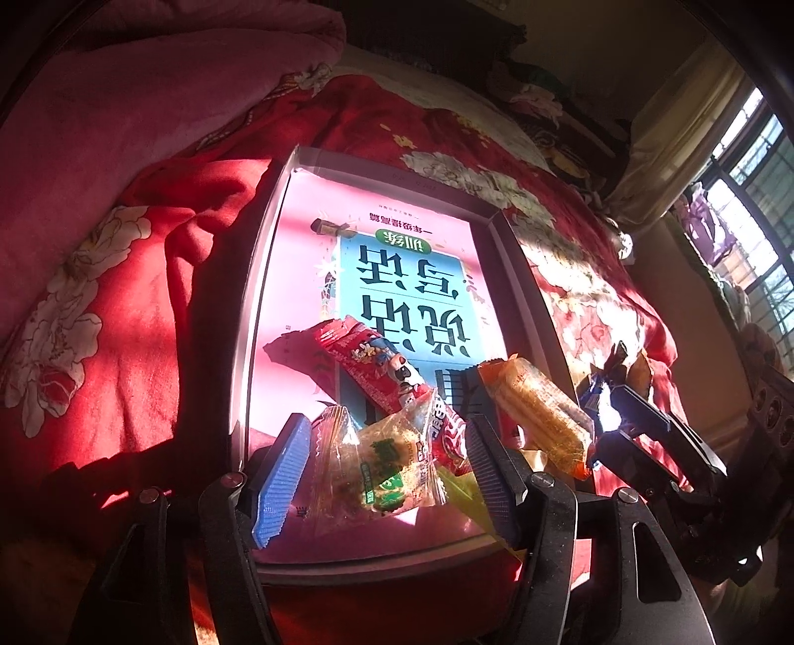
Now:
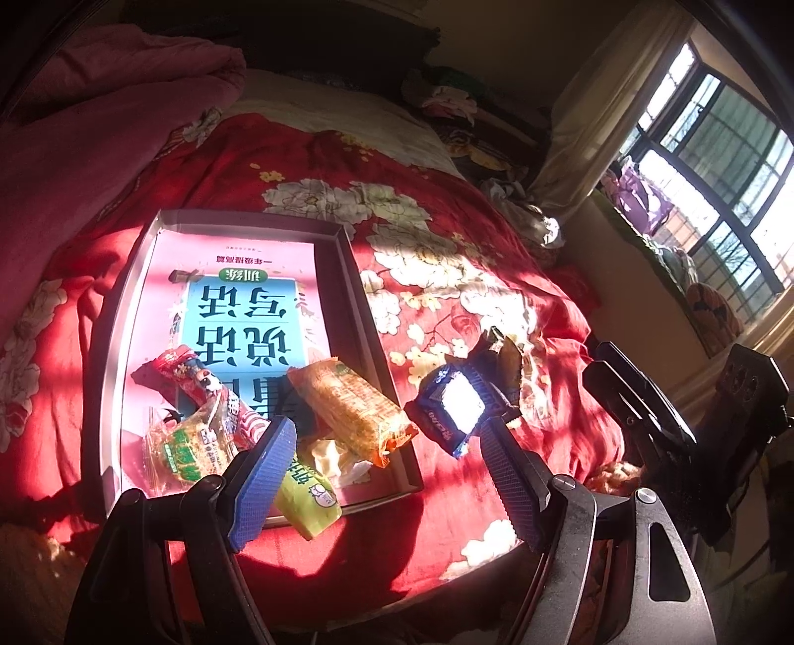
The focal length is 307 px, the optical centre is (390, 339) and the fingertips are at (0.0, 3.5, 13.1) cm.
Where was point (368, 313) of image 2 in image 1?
[543, 309]
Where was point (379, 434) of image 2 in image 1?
[585, 446]
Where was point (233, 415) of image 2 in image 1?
[437, 418]
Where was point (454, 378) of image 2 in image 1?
[604, 389]
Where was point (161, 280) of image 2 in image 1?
[301, 227]
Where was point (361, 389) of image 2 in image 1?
[556, 395]
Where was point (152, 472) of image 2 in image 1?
[324, 497]
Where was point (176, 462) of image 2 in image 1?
[375, 487]
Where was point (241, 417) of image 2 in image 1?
[448, 422]
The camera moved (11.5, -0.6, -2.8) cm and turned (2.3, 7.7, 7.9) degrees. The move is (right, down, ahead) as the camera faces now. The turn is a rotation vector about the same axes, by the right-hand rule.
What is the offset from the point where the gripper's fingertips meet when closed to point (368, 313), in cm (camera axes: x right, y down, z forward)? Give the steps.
Match in image 1: (543, 309)
Lens distortion: too large to triangulate
Depth by eye ≈ 28.5 cm
Right of the camera = (x − centre x) × depth / focal length = (368 − 390) × 28.5 / 307 = -2.0 cm
Down from the camera = (y − centre y) × depth / focal length = (313 − 339) × 28.5 / 307 = -2.4 cm
From the fingertips = (right, down, depth) − fingertips = (-2.0, -2.4, 28.5) − (0.0, 3.5, 13.1) = (-2.0, -5.9, 15.4) cm
Is that point where the fingertips would close? no
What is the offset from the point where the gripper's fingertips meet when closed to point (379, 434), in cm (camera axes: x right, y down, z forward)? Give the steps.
Match in image 1: (585, 446)
Lens distortion: too large to triangulate
Depth by eye ≈ 19.5 cm
Right of the camera ≈ -0.7 cm
Down from the camera ≈ 6.2 cm
From the fingertips = (right, down, depth) − fingertips = (-0.7, 6.2, 19.5) − (0.0, 3.5, 13.1) = (-0.7, 2.7, 6.4) cm
Is that point where the fingertips would close? no
